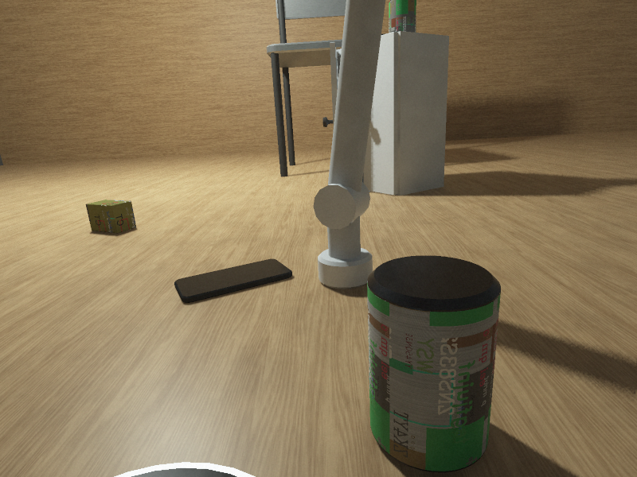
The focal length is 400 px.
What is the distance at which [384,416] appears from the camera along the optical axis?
23.3 centimetres

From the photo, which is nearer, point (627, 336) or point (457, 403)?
point (457, 403)

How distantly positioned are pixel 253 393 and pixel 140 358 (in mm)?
125

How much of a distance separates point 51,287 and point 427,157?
87.6cm

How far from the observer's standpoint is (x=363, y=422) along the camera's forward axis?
0.884 ft

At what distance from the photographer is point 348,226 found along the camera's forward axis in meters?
0.47

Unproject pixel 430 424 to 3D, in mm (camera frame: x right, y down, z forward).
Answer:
(61, 101, 215)

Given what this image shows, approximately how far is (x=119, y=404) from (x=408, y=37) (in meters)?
0.94

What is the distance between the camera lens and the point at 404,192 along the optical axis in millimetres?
1029

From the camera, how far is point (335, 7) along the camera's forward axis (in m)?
1.68

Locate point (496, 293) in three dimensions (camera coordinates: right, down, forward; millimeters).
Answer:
(93, 29, 207)

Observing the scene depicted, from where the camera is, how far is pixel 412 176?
1034mm

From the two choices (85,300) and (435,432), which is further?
(85,300)

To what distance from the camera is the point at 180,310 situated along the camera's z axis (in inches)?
17.74

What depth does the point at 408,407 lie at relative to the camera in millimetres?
218

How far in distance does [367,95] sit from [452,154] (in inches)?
65.10

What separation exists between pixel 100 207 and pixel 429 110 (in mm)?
806

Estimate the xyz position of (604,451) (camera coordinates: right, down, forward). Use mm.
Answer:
(171, 128, 236)

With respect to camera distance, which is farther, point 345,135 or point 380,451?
point 345,135

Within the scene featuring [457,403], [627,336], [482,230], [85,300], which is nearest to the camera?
[457,403]

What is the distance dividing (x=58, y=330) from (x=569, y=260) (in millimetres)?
628

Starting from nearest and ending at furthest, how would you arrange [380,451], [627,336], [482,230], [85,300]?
[380,451]
[627,336]
[85,300]
[482,230]

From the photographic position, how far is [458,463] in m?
0.22
